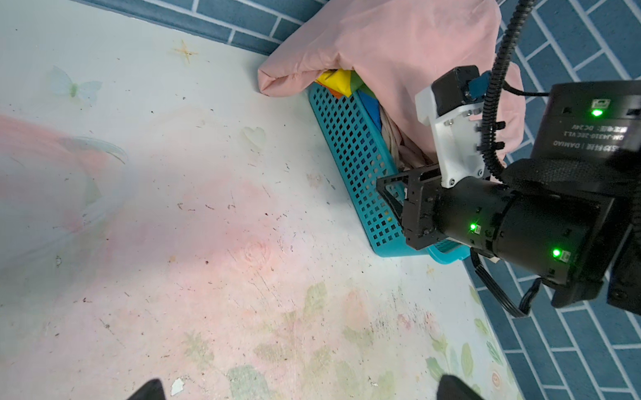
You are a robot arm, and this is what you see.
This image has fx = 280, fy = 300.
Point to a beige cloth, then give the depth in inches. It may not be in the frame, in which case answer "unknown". (394, 138), 14.4in
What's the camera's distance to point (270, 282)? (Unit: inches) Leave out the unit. 12.2
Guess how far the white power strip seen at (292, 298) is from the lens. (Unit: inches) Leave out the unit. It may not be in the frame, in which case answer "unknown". unknown
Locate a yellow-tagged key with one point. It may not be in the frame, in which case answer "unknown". unknown
